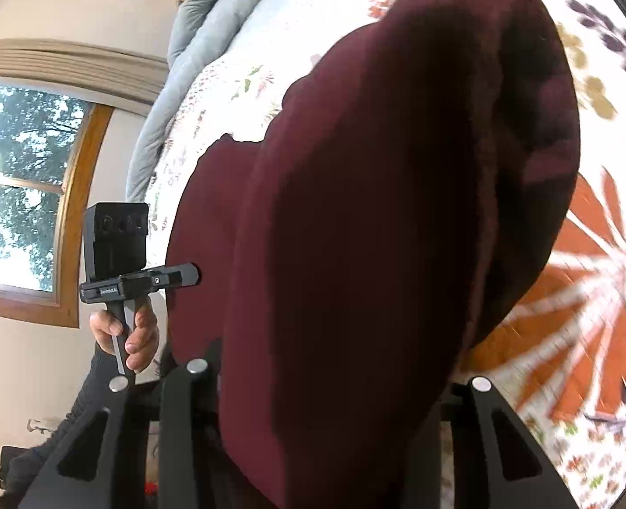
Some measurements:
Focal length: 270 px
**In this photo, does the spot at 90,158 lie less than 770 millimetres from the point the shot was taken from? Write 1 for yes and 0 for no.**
0

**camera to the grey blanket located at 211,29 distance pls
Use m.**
0.625 metres

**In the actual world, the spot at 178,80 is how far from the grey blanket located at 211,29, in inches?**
8.8 inches

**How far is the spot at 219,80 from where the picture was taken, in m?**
0.651 metres

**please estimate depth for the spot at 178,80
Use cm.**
71.9 centimetres

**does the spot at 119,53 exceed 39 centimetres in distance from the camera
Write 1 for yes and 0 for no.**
1

